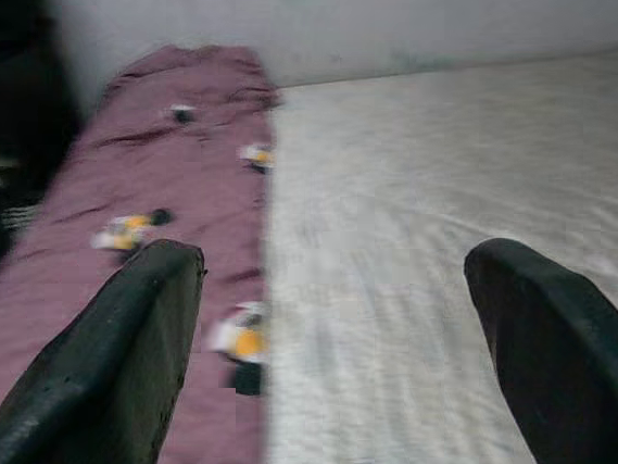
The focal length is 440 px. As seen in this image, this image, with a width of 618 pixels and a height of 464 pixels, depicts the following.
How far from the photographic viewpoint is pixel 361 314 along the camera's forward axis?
22.92 inches

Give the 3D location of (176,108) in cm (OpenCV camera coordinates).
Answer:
(-32.3, -30.2, 107.9)

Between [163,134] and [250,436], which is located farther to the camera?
[163,134]

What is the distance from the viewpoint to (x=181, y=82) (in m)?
1.142

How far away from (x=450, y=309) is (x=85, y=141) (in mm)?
879

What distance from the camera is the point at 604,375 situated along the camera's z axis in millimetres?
61

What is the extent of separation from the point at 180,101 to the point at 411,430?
931mm

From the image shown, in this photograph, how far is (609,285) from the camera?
0.582m

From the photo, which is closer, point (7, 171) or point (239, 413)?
point (239, 413)

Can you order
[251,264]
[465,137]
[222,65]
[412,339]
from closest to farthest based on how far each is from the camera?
[412,339] → [251,264] → [465,137] → [222,65]

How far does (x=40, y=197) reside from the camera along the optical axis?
108.7 centimetres

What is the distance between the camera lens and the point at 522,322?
8.0cm

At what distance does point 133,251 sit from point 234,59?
2.315 feet

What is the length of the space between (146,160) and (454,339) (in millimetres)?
718

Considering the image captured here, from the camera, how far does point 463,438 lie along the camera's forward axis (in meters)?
0.443

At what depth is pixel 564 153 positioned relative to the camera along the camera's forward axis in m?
0.866

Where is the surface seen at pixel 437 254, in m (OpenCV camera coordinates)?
(0.190, 0.034, 0.660)

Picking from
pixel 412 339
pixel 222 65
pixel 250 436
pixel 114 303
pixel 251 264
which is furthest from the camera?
pixel 222 65

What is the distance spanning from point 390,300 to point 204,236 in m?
0.313

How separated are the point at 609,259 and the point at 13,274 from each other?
902 mm

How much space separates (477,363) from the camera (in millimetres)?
509

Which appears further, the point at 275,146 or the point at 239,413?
the point at 275,146

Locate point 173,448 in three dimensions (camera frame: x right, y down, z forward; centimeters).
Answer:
(-13.0, 20.8, 42.8)
